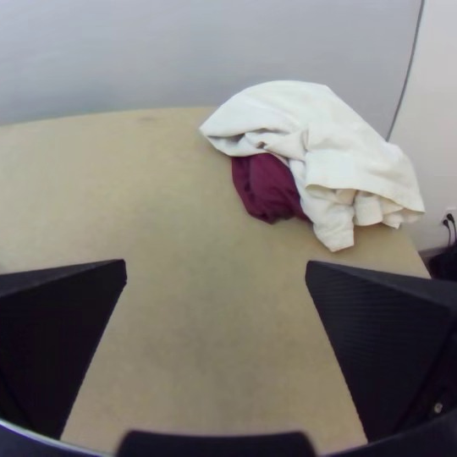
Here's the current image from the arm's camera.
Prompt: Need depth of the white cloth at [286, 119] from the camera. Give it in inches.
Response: Maybe 12.5 in.

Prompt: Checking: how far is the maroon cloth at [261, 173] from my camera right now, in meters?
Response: Maybe 0.310 m.

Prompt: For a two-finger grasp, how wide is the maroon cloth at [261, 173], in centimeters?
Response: About 5.9 cm across.

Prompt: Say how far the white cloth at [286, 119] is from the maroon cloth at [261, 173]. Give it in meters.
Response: I get 0.071 m.

